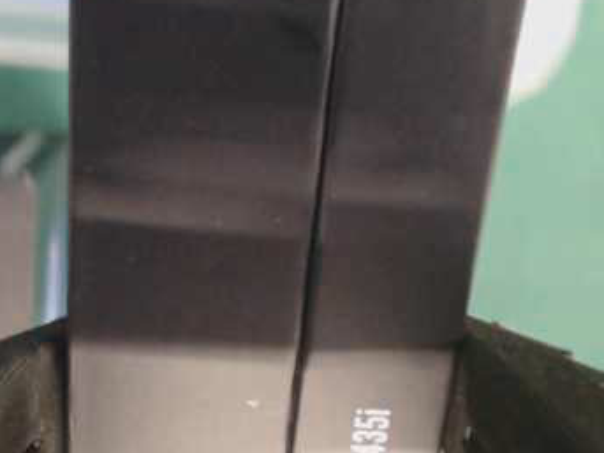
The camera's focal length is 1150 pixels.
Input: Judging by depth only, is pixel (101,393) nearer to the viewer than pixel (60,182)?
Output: Yes.
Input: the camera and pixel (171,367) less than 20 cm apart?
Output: Yes.
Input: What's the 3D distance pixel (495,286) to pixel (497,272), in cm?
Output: Somewhere around 0.6 cm.
